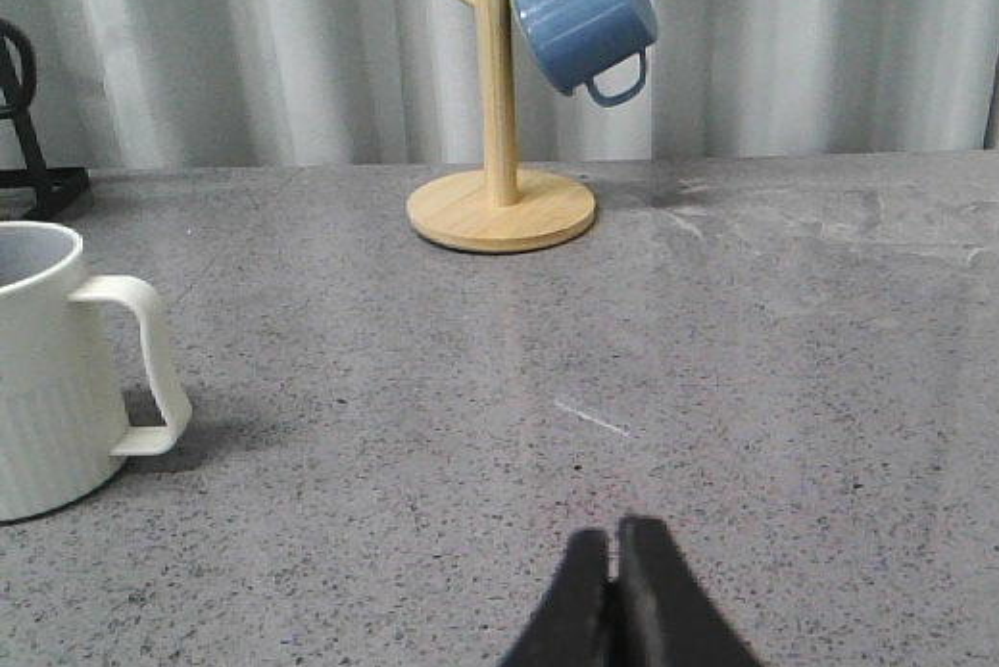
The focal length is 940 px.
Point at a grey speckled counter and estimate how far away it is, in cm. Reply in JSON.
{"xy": [867, 439], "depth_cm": 40.9}
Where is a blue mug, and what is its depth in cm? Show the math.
Pixel: (588, 20)
Endpoints: (536, 59), (650, 2)
Apparent size = √((650 − 536)² + (59 − 2)²) = 127 px
Physical size ≈ 7.9 cm
Depth = focal length × physical size ÷ apparent size = 940 × 7.9 ÷ 127 = 58.5 cm
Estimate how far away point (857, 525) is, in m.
0.359
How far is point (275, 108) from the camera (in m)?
0.749
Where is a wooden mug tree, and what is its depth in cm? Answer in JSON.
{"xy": [498, 110], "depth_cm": 59.9}
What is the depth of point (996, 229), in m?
0.615
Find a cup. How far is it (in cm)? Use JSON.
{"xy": [47, 373], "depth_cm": 35.2}
